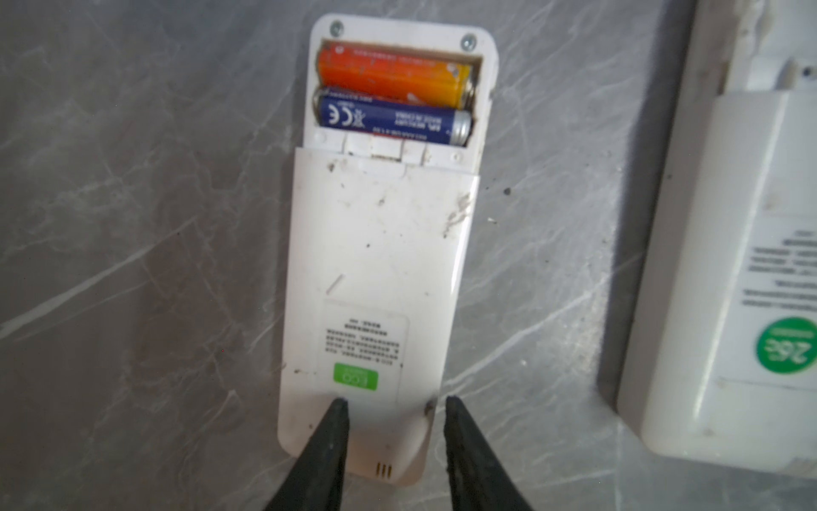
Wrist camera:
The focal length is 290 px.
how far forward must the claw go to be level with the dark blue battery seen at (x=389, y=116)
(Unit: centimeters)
2.7
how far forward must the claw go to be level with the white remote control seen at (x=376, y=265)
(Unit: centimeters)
1.4
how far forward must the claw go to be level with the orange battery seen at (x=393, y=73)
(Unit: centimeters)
3.2
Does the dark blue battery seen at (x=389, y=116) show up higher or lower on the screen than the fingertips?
higher
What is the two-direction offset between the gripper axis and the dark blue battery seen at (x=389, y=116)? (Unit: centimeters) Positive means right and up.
[-0.1, 8.3]
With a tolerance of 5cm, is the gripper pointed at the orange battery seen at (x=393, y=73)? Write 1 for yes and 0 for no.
0
